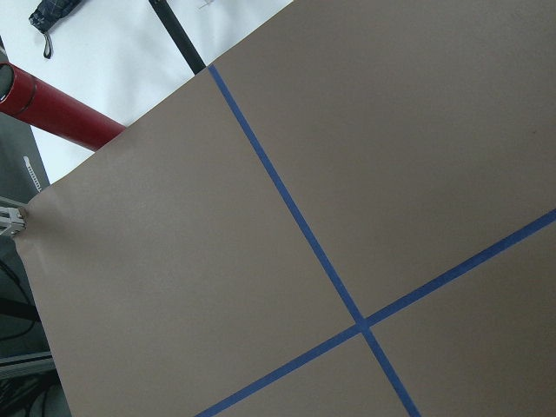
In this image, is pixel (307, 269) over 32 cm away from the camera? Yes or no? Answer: Yes.
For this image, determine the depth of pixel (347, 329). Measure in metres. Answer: About 0.442 m.
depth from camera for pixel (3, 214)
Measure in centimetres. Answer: About 60.2 cm.
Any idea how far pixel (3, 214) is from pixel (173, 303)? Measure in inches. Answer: About 12.3 in.
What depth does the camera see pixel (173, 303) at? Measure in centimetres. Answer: About 51.8 cm.
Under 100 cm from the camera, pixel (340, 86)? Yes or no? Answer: Yes.
